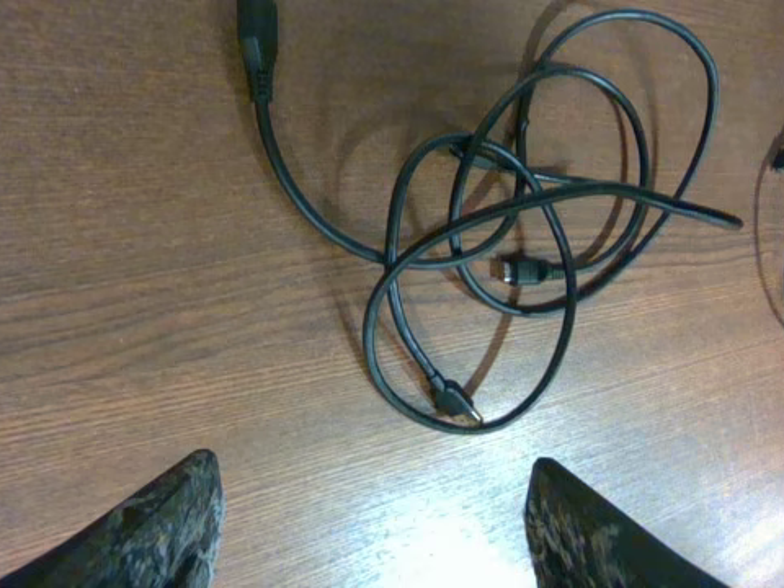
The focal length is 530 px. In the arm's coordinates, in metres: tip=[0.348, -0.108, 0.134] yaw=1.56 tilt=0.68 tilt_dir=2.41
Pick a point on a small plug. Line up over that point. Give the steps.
Small plug: at (255, 35)
Where the gripper would land: (219, 383)
Gap right in the picture ~ 0.008 m
Gap up in the picture ~ 0.146 m
Picture right, in the arm's axes = (cos(yaw), sin(yaw)) = (cos(1.56), sin(1.56)) = (0.011, 1.000)
Picture up, in the arm's axes = (-sin(yaw), cos(yaw)) = (-1.000, 0.011)
Move = gap right * picture right + gap up * picture up = 0.008 * (0.011, 1.000) + 0.146 * (-1.000, 0.011) = (-0.146, 0.010) m
Target = tip + move = (0.348, -0.108) + (-0.146, 0.010) = (0.202, -0.098) m
Length of the move = sqrt((-0.146)**2 + 0.010**2) = 0.146 m
Lined up already (within 0.02 m)? 0.146 >= 0.02, so no
